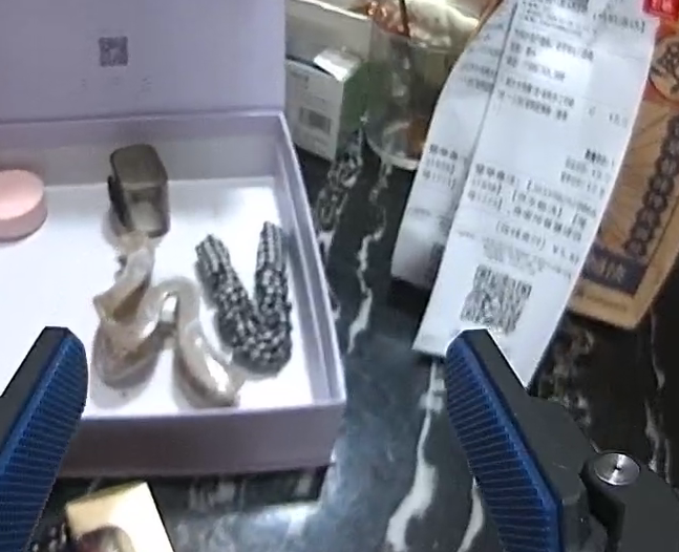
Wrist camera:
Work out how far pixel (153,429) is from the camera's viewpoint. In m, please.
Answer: 0.267 metres
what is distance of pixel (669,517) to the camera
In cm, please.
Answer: 7.4 centimetres
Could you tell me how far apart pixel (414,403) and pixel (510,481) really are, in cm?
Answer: 25.8 centimetres
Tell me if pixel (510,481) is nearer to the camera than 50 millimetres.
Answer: no
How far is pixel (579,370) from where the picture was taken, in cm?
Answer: 36.8 centimetres
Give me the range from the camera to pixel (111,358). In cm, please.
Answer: 32.1 centimetres
